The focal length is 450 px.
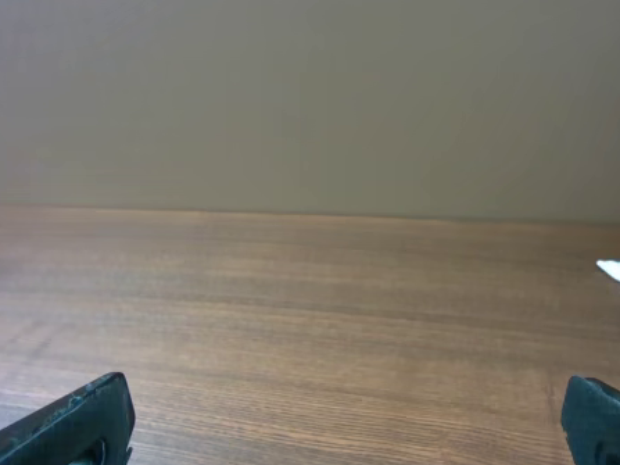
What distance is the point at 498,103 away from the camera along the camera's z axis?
20.37 inches

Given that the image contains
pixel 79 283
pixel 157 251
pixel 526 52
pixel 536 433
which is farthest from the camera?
pixel 157 251

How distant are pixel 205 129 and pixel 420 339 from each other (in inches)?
16.60

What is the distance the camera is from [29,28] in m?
0.642

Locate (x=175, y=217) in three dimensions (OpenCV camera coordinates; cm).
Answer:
(-20.0, -2.3, 70.2)

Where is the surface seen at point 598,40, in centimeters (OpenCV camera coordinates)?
(31.5, -21.0, 45.7)

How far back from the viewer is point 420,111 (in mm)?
548

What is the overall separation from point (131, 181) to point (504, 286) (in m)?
0.562

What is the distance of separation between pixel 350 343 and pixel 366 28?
36.0 centimetres

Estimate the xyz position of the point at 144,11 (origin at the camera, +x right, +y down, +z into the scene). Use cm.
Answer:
(-20.5, -27.8, 58.7)

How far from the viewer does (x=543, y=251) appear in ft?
1.646

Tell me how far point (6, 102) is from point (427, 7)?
2.039 feet

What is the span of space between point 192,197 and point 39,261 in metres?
0.211

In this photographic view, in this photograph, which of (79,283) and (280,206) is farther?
(280,206)

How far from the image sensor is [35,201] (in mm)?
795

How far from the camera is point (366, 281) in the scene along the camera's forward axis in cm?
48.5

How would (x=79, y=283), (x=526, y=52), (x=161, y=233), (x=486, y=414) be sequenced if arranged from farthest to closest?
1. (x=161, y=233)
2. (x=79, y=283)
3. (x=526, y=52)
4. (x=486, y=414)

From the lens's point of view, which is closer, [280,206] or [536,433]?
[536,433]

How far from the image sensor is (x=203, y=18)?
569 millimetres

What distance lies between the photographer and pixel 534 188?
552 mm

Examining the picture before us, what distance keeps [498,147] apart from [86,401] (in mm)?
552

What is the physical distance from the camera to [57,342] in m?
0.443

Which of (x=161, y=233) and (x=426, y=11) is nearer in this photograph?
(x=426, y=11)
